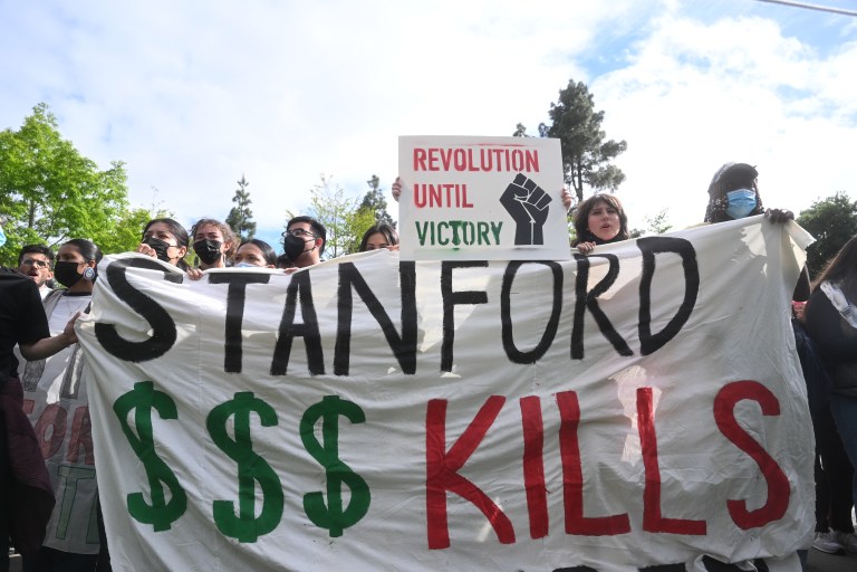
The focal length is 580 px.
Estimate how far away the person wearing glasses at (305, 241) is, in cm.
364.6
